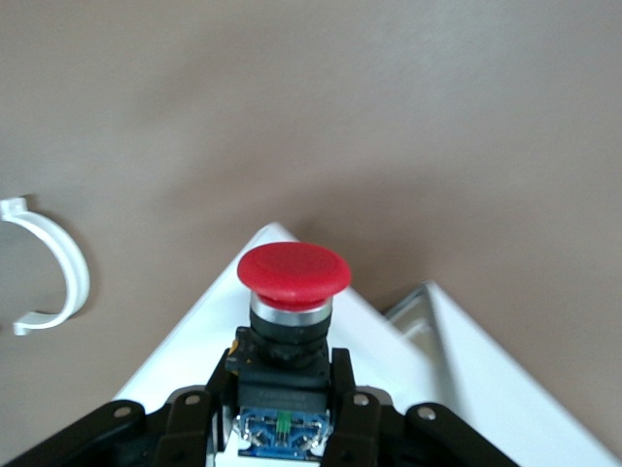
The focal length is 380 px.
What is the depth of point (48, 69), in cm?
42.1
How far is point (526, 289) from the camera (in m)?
0.398
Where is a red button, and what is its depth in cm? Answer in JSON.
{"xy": [293, 276], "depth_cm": 12.5}
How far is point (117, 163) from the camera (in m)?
0.440
